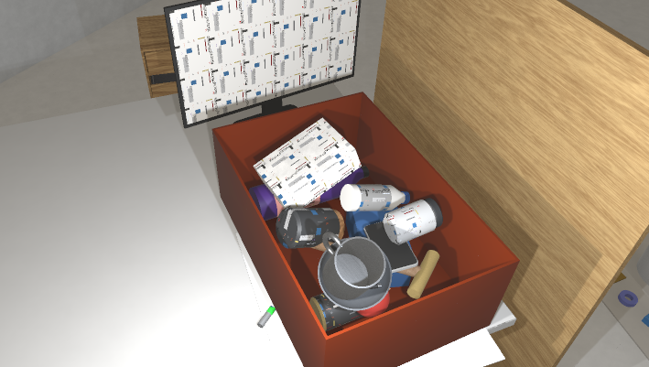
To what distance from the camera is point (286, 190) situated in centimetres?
118.3

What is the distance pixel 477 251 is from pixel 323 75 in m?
0.728

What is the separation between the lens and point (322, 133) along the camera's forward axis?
4.120ft

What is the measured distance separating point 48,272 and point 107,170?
345 millimetres

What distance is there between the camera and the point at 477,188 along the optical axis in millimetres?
1614

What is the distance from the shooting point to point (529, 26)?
1.263m

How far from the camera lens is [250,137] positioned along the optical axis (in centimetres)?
131.2

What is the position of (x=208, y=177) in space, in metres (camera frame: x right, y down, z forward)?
(-0.314, -0.017, 1.455)

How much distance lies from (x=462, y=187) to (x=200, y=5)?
0.940 meters

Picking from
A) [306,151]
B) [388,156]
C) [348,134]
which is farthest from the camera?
[348,134]

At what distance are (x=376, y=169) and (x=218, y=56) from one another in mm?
498

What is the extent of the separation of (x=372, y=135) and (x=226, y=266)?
495 mm

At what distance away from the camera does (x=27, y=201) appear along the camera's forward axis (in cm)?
135.9

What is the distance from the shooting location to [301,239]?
3.688ft

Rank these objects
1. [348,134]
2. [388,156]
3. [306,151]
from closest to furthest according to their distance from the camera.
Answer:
[306,151]
[388,156]
[348,134]

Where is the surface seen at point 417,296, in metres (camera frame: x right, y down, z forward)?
(0.179, 0.216, 1.038)

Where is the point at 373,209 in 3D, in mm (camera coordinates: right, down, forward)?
(107, 57, 1198)

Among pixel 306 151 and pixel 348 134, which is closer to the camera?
pixel 306 151

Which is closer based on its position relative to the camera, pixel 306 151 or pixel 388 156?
pixel 306 151

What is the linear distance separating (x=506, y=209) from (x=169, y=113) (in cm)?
103.1

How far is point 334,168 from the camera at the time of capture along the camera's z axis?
120.2cm

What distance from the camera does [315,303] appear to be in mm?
1089
